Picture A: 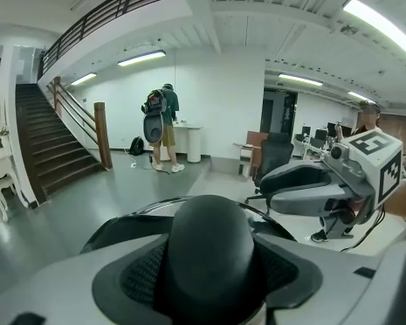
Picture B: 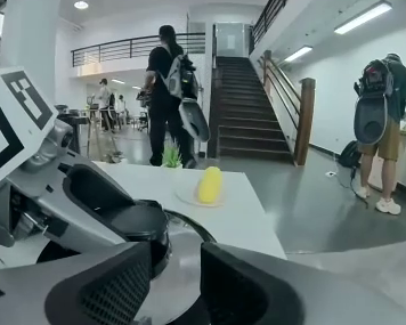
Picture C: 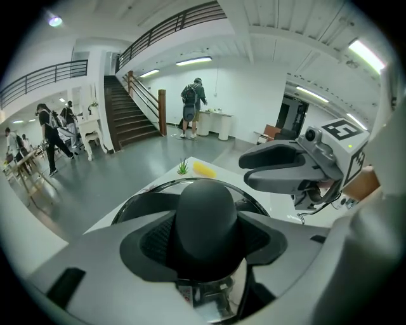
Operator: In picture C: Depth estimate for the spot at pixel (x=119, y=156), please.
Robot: About 4.9ft.
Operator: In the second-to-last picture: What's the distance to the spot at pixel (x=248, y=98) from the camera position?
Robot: 12.4ft from the camera.
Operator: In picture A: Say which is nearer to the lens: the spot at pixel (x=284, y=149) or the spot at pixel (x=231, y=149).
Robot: Pretty sure it's the spot at pixel (x=284, y=149).
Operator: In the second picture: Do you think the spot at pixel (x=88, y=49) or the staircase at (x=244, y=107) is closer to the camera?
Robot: The staircase at (x=244, y=107) is closest.
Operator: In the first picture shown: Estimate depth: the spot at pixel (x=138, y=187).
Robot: Somewhere near 5.8ft.
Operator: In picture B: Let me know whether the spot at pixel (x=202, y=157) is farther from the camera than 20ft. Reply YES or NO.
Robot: NO
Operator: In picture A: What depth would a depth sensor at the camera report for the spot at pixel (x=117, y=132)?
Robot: The depth is 11.4ft.
